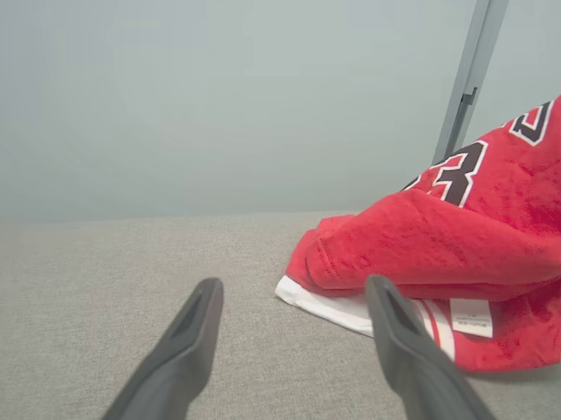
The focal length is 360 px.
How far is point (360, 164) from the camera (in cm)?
75.6
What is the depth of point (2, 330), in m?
0.235
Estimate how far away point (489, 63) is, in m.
0.723
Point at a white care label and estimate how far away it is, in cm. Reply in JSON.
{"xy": [471, 317], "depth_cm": 25.7}
